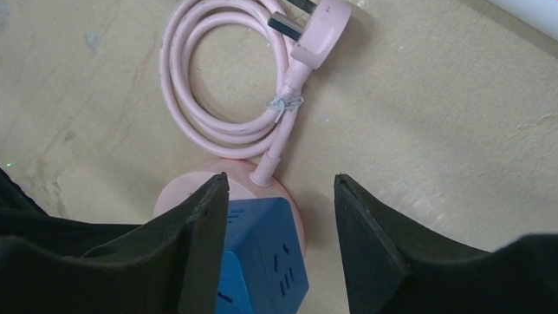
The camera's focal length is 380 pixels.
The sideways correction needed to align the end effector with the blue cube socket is 0.9 centimeters to the left.
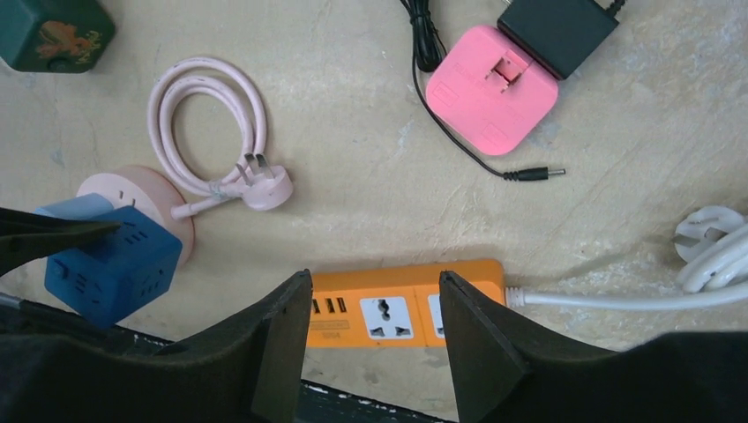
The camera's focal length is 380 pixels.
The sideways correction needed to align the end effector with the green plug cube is 22.0 centimeters to the left.
